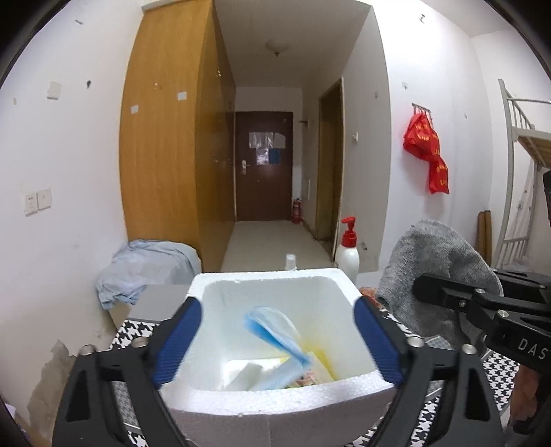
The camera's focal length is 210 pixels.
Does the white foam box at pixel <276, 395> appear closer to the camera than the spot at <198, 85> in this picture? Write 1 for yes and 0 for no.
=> 1
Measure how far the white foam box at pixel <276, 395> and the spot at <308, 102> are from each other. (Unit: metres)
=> 3.767 metres
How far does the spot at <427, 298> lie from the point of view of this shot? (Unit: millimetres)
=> 109 millimetres
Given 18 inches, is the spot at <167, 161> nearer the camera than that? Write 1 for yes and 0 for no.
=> 0
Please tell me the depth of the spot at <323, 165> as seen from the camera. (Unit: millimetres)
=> 2659 millimetres
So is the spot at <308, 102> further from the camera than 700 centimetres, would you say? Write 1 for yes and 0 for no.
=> 0
